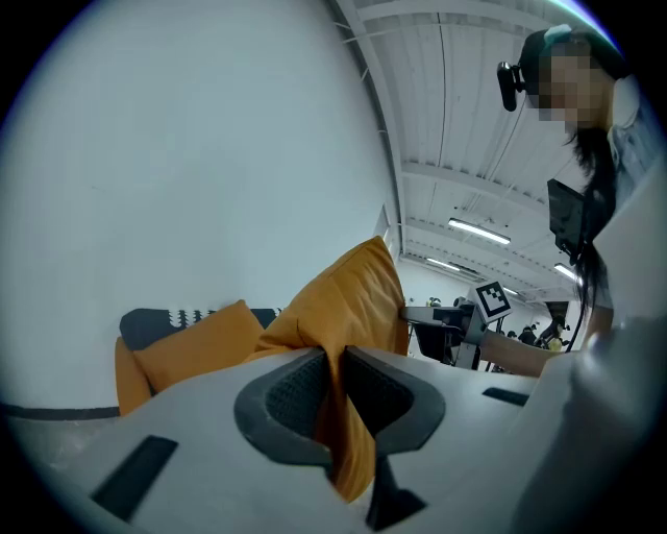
**Question:** Next: the point at (447, 270) or the point at (452, 214), which is closer to the camera?
**Answer:** point at (452, 214)

**Question:** Of the two, the point at (237, 208) and the point at (220, 150), which is closest to the camera?
**Answer:** point at (220, 150)

**Question:** Straight-line distance, the point at (452, 214) to the point at (447, 270)? [m] Number only.
**Answer:** 2.88

**Question:** Check whether the distance from the camera to the point at (416, 198) exceeds 1.2 meters. Return a boolean.
**Answer:** True

**Question:** Which is at less depth: the point at (271, 143) or the point at (452, 252)?
**Answer:** point at (271, 143)

